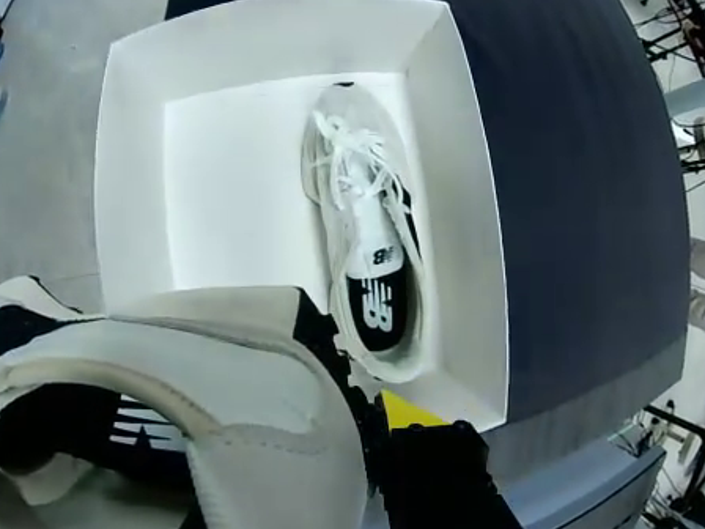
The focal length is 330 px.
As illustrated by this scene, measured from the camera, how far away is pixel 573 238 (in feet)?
1.311

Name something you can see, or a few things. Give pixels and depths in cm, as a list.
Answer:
- white shoebox [479,274]: 27.2 cm

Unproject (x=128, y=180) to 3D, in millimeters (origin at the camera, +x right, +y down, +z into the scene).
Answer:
(-202, -76, 243)

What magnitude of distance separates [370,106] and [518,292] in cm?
28.7

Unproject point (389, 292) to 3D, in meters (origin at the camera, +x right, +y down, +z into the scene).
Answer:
(0.036, 0.027, 0.326)

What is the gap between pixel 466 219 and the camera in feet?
0.920

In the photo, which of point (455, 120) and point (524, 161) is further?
point (524, 161)

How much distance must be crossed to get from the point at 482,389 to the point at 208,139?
387 mm

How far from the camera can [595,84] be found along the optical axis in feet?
1.317

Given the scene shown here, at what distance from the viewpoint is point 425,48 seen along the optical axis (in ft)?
0.943

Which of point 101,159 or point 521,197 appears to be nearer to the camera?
point 101,159

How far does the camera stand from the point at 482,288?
0.268 m

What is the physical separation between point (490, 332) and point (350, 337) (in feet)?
0.395

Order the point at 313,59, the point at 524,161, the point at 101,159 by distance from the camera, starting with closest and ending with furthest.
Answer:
the point at 101,159
the point at 313,59
the point at 524,161

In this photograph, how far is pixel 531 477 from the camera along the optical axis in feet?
1.370

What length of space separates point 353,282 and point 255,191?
0.474ft

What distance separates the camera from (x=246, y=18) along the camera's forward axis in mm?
219

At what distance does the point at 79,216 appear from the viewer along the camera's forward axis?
32.0 centimetres
